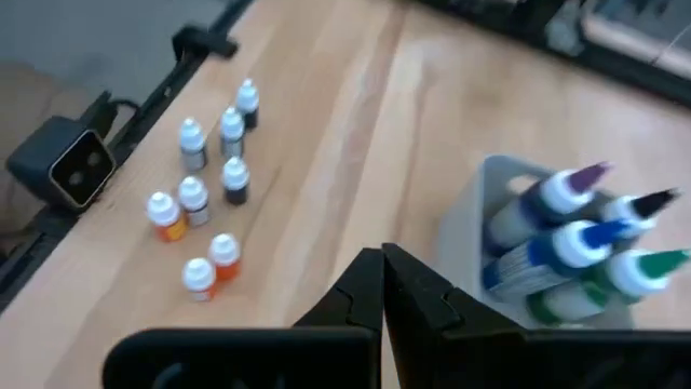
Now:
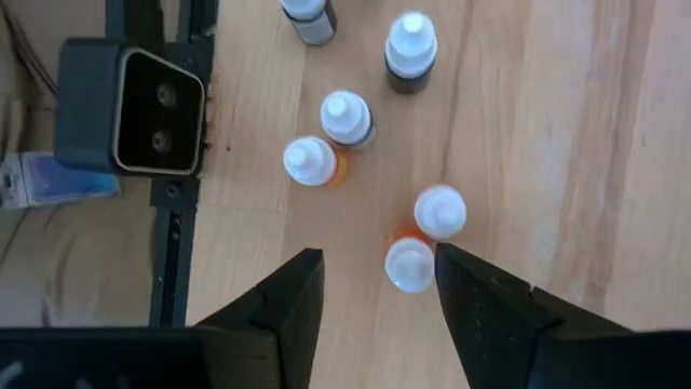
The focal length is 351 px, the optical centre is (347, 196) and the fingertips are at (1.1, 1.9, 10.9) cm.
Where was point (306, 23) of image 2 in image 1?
[190, 155]
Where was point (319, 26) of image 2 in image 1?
[196, 158]
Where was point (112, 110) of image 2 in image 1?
[65, 149]
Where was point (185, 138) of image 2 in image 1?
[90, 185]
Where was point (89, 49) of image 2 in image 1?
[68, 122]
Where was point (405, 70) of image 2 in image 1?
[230, 185]
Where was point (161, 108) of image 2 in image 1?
[86, 163]
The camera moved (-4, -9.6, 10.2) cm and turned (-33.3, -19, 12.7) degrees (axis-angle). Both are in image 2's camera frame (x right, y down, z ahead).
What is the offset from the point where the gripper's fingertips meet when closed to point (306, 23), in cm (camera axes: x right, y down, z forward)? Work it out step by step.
Match in image 1: (190, 155)
Lens distortion: small
With the camera's turn undone = (190, 155) rotated by (33.3, 19, -12.7) degrees = (266, -46)
Parallax in y = -46 - 23 = -69 px
Pixels from centre = -46 - 196 = -242 px
Depth = (focal length × move down - pixels from centre × move ahead) / parallax = (351 × (-9.6) - (-242) × 10.2) / (-69) = (-3369.6 - (-2468.4)) / (-69) = -901.2 / (-69) = 13.1 cm
Right of the camera = (x - centre x) × depth / focal length = (306 - 347) × 13.1 / 351 = -1.5 cm
Down from the camera = (y - centre y) × depth / focal length = (23 - 196) × 13.1 / 351 = -6.5 cm
From the fingertips = (right, down, depth) - fingertips = (-1.5, -6.5, 13.1) - (1.1, 1.9, 10.9) = (-2.6, -8.4, 2.2) cm
Would the fingertips close on that exact spot? no
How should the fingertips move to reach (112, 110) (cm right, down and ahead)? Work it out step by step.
Match in image 1: (65, 149)
Lens distortion: small
With the camera's turn undone = (65, 149) rotated by (33.3, 19, -12.7) degrees = (160, -8)
Parallax in y = -8 - 110 = -118 px
Pixels from centre = -8 - 196 = -204 px
Depth = (focal length × move down - pixels from centre × move ahead) / parallax = (351 × (-9.6) - (-204) × 10.2) / (-118) = (-3369.6 - (-2080.8)) / (-118) = -1288.8 / (-118) = 10.9 cm
Right of the camera = (x - centre x) × depth / focal length = (112 - 347) × 10.9 / 351 = -7.3 cm
Down from the camera = (y - centre y) × depth / focal length = (110 - 196) × 10.9 / 351 = -2.7 cm
From the fingertips = (right, down, depth) - fingertips = (-7.3, -2.7, 10.9) - (1.1, 1.9, 10.9) = (-8.4, -4.6, 0.0) cm
Would the fingertips close on that exact spot? no
